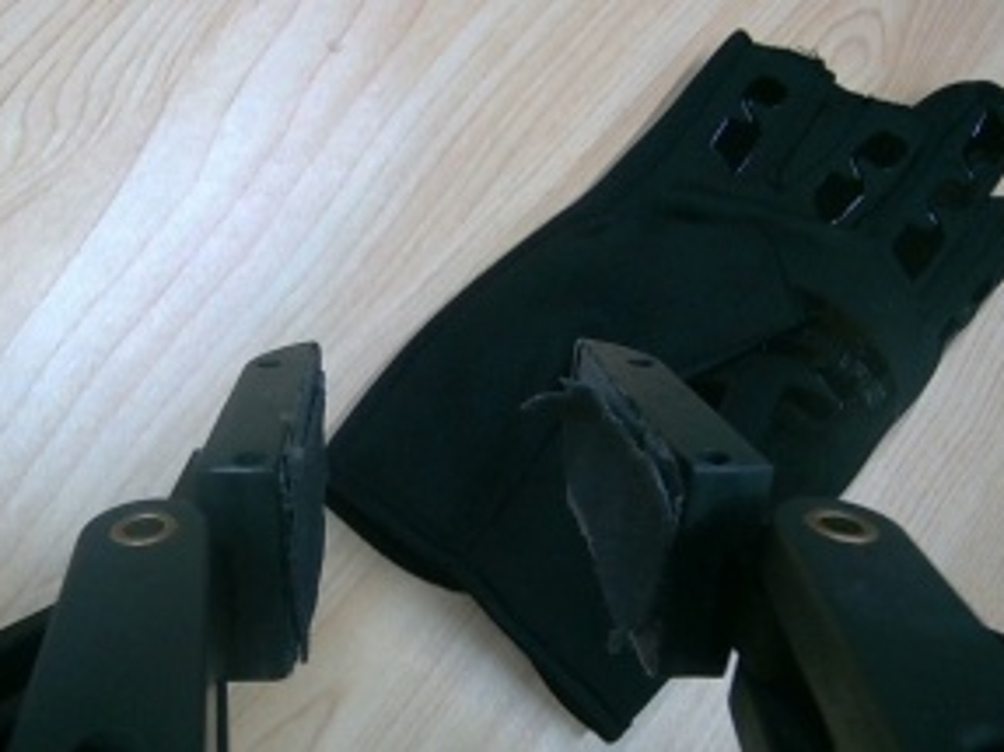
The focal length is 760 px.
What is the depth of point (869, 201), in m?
0.200
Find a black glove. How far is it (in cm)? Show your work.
Location: (778, 253)
Edges: (570, 212), (856, 469)
Apparent span = √((856 − 570)² + (469 − 212)²) = 385 px
True span ≈ 9.4 cm
Distance = focal length × true span / apparent span = 760 × 9.4 / 385 = 18.6 cm
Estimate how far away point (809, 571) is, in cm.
6.8
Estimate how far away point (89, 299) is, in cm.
18.6
